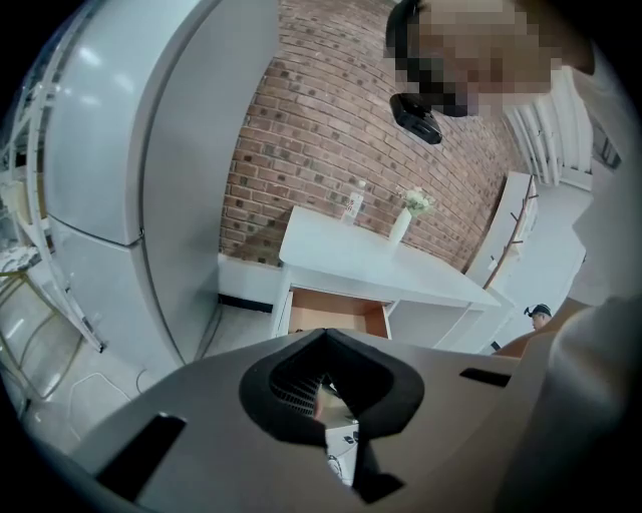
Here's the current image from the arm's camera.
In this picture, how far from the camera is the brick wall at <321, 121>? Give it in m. Around 0.582 m.
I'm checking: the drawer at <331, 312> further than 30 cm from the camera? yes
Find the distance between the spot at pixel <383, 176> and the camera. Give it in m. It's 0.753 m away.
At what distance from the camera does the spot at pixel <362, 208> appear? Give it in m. I'd estimate 0.820 m.
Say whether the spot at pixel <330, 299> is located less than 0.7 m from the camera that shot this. yes
